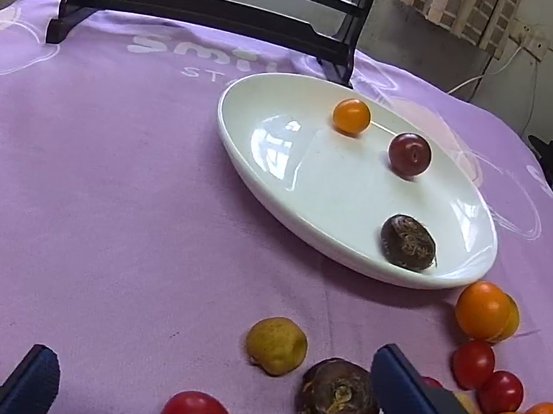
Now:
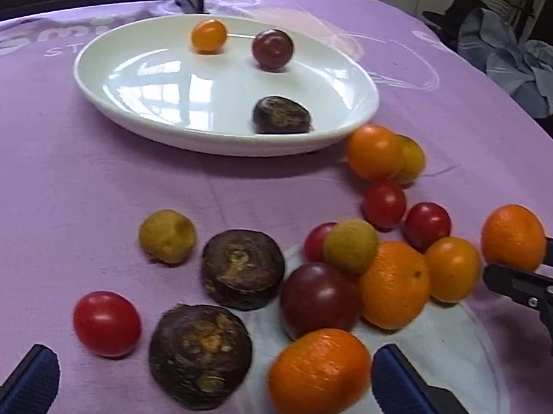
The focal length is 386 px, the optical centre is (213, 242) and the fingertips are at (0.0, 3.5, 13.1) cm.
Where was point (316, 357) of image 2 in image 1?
out of view
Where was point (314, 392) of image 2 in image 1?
out of view
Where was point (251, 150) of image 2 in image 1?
[375, 273]
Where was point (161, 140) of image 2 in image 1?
[291, 228]
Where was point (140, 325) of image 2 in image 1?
out of view
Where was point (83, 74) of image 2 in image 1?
[225, 117]
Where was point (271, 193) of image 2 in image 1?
[379, 322]
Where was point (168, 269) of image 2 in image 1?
[265, 377]
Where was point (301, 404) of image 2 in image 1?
out of view
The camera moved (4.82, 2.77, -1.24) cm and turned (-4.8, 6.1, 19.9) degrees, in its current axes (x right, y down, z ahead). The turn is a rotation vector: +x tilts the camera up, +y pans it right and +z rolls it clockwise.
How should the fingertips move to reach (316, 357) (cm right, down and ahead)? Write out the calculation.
Same point in image 1: out of view, so can't triangulate
Depth ≈ 13.3 cm
Right of the camera ≈ 3.8 cm
Down from the camera ≈ 4.2 cm
Offset = (right, down, depth) - fingertips = (3.8, 4.2, 13.3) - (0.0, 3.5, 13.1) = (3.8, 0.7, 0.2) cm
Is that point where the fingertips would close? maybe
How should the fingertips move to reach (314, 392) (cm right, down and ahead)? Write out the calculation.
Same point in image 1: out of view, so can't triangulate
Depth ≈ 12.9 cm
Right of the camera ≈ 3.7 cm
Down from the camera ≈ 5.4 cm
Offset = (right, down, depth) - fingertips = (3.7, 5.4, 12.9) - (0.0, 3.5, 13.1) = (3.7, 1.9, -0.2) cm
Is that point where the fingertips would close? no
